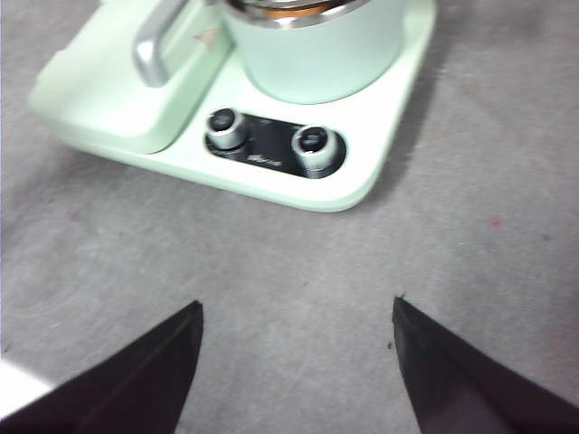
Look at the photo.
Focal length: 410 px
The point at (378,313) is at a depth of 324 millimeters.
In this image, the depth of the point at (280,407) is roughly 306 millimeters.
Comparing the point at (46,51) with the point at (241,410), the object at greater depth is the point at (46,51).
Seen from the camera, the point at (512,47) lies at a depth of 419 millimeters.
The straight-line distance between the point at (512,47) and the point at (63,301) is 510 millimeters.
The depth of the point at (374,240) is 353 millimeters.
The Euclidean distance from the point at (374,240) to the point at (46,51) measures 557 millimeters.
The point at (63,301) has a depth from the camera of 389 millimeters.
